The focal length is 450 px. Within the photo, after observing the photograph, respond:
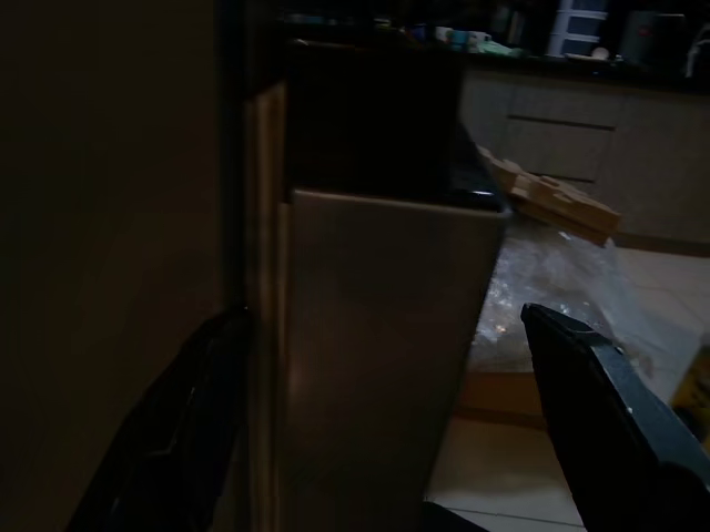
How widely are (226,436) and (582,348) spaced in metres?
0.070

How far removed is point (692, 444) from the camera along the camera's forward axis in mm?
64

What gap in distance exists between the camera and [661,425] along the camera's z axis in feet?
0.220

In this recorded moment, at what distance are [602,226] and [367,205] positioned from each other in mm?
994

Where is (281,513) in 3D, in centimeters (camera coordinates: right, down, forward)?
(-2.5, 7.9, 14.3)

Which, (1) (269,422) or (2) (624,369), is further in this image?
(1) (269,422)

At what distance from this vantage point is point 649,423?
6.7cm

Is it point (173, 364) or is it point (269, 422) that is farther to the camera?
point (269, 422)

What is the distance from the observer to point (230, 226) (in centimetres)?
10.0

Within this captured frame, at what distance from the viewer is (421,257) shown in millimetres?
102

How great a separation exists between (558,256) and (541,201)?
12.2cm

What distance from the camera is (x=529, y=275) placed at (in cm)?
92.3

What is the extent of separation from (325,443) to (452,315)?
0.052 meters

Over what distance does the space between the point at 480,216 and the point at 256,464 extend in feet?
0.314

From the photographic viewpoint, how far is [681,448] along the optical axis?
0.063 meters

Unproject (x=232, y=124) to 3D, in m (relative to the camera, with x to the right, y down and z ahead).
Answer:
(-0.025, -0.028, 0.090)

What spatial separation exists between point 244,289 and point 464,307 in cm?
5.3

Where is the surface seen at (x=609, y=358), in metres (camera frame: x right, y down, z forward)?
(0.045, 0.016, 0.080)

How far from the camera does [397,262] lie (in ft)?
0.338

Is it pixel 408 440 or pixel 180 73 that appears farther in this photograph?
pixel 408 440

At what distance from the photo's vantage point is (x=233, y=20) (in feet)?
0.263
